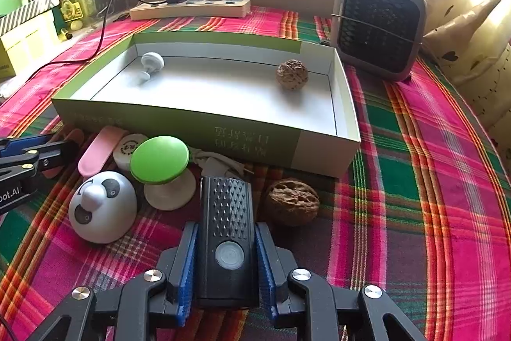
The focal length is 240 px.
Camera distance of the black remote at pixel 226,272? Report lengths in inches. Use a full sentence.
From the lens, the black remote at pixel 226,272 is about 3.8in away.

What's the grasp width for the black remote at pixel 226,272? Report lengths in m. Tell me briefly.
The black remote at pixel 226,272 has a width of 0.026m.

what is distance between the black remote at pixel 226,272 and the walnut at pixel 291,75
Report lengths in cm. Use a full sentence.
The walnut at pixel 291,75 lies at a distance from the black remote at pixel 226,272 of about 16.9cm.

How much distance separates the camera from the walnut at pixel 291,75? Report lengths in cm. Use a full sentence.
The walnut at pixel 291,75 lies at roughly 19.3cm from the camera.

